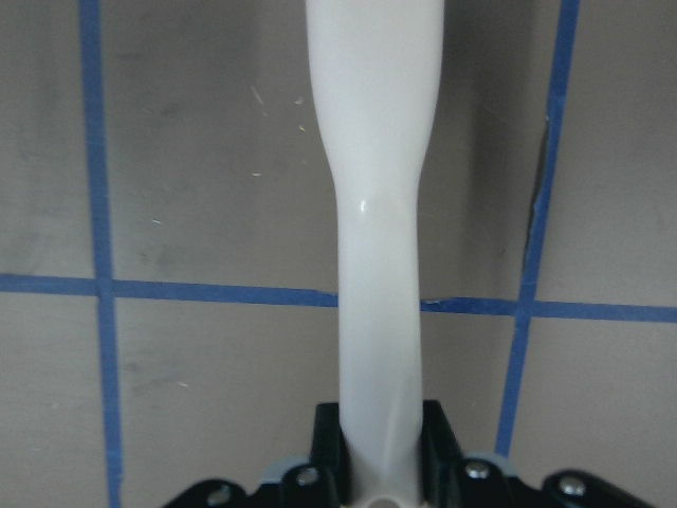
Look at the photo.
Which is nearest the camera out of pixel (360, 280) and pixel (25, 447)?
pixel (360, 280)
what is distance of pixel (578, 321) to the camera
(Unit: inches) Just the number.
11.3
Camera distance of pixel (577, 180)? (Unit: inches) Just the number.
10.4
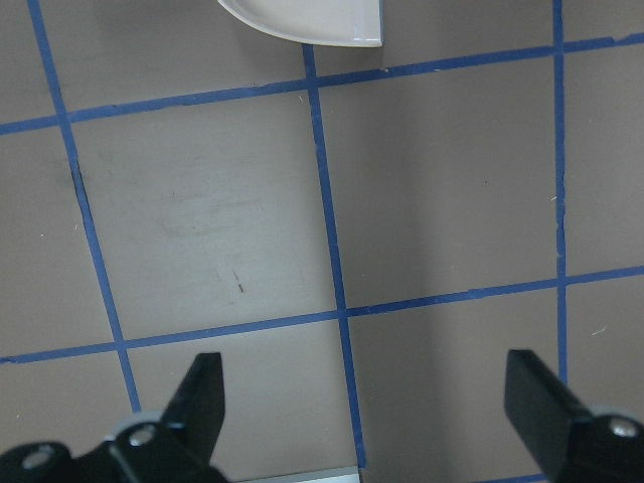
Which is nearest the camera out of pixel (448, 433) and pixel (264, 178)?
pixel (264, 178)
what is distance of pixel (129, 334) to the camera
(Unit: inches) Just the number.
19.6
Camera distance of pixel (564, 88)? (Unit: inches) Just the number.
18.0
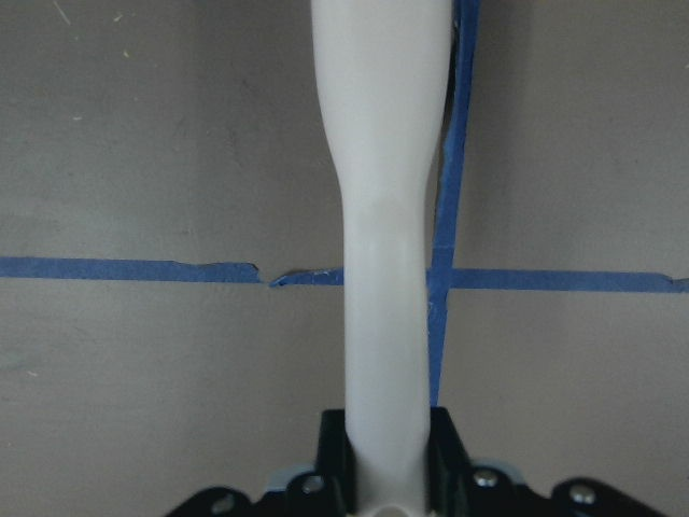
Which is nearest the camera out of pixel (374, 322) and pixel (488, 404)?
pixel (374, 322)
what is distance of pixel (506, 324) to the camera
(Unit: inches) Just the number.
9.3
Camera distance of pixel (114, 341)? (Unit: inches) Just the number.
9.4
